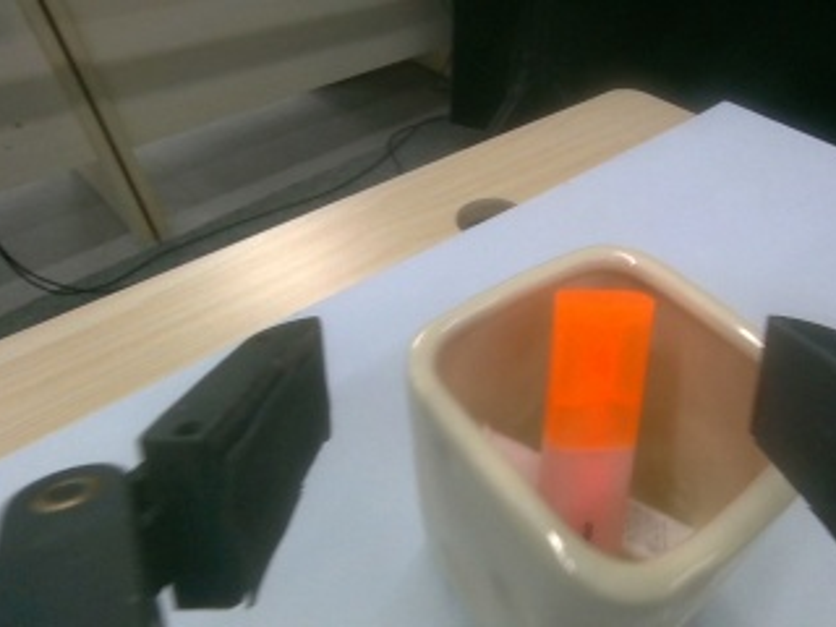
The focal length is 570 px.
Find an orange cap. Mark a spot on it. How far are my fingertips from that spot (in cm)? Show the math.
Where the fingertips would meet: at (535, 351), depth ≈ 11.4 cm
Orange cap: at (602, 317), depth ≈ 13.6 cm
Forward = object depth - fingertip depth = 13.6 - 11.4 = 2.2 cm
Right of the fingertips ≈ 1.8 cm
Down from the fingertips ≈ -0.7 cm
Straight-line distance = √(forward² + right² + down²) = √(2.2² + 1.8² + (-0.7)²) = 2.9 cm
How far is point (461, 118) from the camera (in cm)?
161.9
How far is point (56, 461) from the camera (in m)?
0.23
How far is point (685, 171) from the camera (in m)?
0.40
